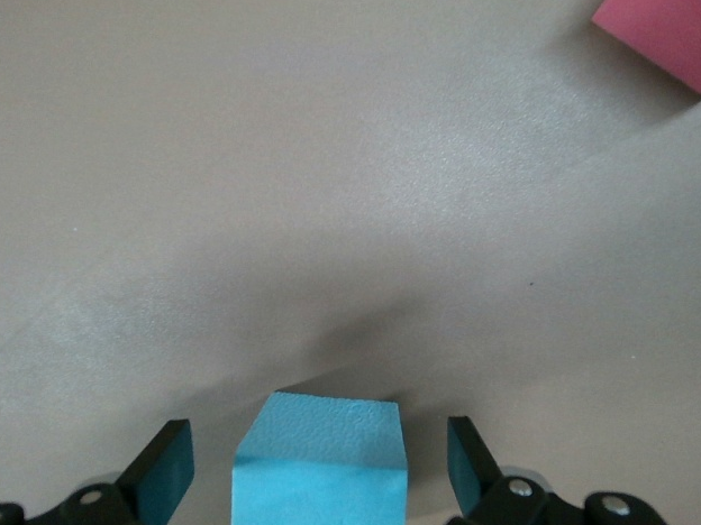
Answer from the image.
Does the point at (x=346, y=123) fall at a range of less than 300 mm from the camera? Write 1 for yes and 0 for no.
1
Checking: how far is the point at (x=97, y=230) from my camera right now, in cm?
19.9 cm.
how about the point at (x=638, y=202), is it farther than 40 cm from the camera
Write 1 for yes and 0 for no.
0
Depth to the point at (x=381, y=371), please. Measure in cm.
19.5 cm.
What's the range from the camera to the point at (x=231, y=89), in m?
0.190 m.
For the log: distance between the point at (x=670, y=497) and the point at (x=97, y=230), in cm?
28.5 cm.
